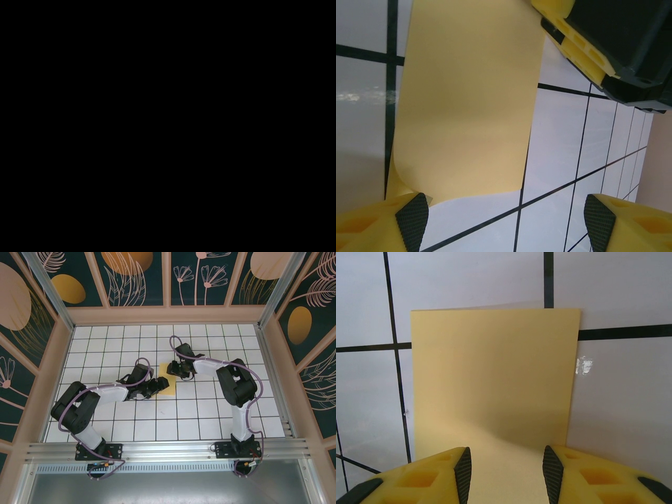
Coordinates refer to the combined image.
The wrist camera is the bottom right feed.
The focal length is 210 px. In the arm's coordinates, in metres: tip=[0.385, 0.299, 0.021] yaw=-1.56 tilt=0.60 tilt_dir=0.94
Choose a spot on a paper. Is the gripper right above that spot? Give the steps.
Paper: at (493, 372)
Where the gripper would land: (517, 448)
Offset right in the image: about -0.012 m
Offset up in the image: about 0.036 m
Image right, in the arm's axes = (cos(yaw), sin(yaw)) = (cos(-1.56), sin(-1.56)) = (0.011, -1.000)
Image up, in the arm's axes = (-sin(yaw), cos(yaw)) = (1.000, 0.011)
Move = offset right * image right + offset up * image up = -0.012 * (0.011, -1.000) + 0.036 * (1.000, 0.011) = (0.036, 0.012) m
Goal = tip + move = (0.385, 0.299) + (0.036, 0.012) = (0.421, 0.311) m
Length of the move = sqrt(0.036^2 + 0.012^2) = 0.038 m
Lined up (within 0.02 m)? 0.038 >= 0.02, so no
